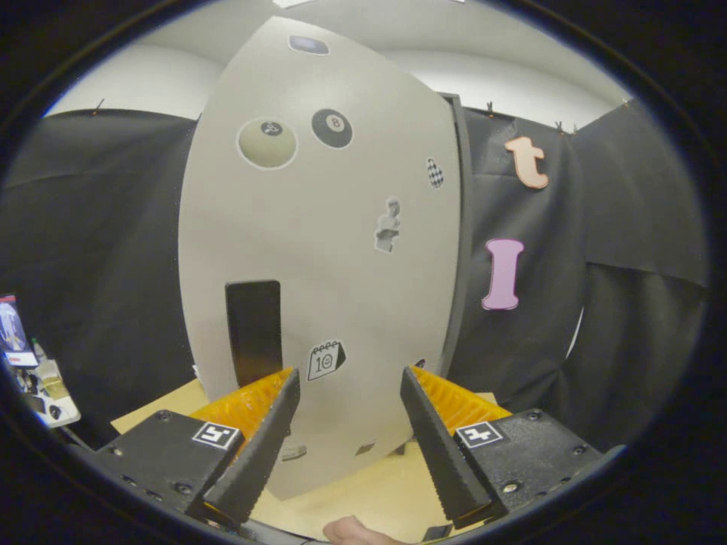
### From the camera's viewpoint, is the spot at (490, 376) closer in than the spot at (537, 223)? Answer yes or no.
no

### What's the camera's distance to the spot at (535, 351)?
Estimated at 793 mm.

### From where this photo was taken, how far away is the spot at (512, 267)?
I'd estimate 792 mm.

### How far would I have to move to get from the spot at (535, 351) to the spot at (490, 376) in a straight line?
They're about 227 mm apart.

